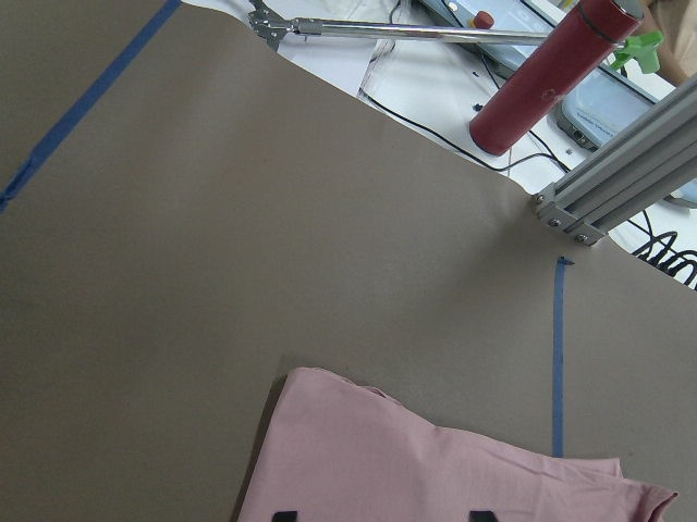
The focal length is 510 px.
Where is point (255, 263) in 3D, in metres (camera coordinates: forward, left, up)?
(0.336, 0.062, 0.000)

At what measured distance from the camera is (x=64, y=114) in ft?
1.075

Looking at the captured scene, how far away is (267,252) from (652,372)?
36.1cm

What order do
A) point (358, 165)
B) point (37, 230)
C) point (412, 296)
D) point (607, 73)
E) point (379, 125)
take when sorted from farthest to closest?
point (607, 73) > point (379, 125) > point (358, 165) > point (412, 296) > point (37, 230)

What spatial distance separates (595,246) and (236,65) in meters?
0.375

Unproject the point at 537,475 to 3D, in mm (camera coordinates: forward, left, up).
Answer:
(350, -130, -147)

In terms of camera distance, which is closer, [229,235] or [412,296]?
[229,235]

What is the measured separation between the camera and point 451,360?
1.200 ft

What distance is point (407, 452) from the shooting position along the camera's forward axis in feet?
1.044

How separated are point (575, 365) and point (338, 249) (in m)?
0.221

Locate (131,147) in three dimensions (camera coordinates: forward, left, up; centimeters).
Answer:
(33.7, 14.5, 7.8)

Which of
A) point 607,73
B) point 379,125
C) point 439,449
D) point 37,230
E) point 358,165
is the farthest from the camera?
point 607,73

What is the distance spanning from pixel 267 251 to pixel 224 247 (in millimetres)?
29

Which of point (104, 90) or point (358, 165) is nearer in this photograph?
point (104, 90)

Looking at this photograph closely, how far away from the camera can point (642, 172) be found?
0.407m

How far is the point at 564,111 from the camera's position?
2.540ft

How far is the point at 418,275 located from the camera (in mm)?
390

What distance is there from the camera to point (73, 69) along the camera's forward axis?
34.6cm

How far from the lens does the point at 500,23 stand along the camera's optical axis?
0.797 metres

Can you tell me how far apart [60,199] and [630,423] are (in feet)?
1.470

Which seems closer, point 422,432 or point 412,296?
point 422,432

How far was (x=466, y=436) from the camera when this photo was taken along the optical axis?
342 mm

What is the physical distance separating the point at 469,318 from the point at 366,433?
5.15 inches
